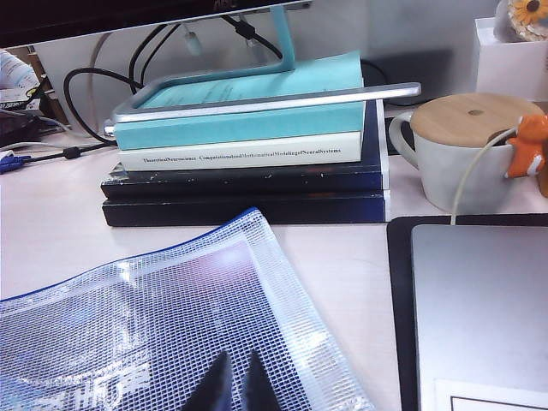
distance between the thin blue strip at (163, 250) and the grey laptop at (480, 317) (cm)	27.2
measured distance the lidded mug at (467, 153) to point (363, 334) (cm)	16.1
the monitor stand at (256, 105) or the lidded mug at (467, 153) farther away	monitor stand
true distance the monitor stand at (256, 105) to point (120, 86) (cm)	35.2
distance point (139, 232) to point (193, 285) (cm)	11.6
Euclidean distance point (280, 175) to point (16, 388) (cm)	26.0
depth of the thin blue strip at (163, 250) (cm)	37.3
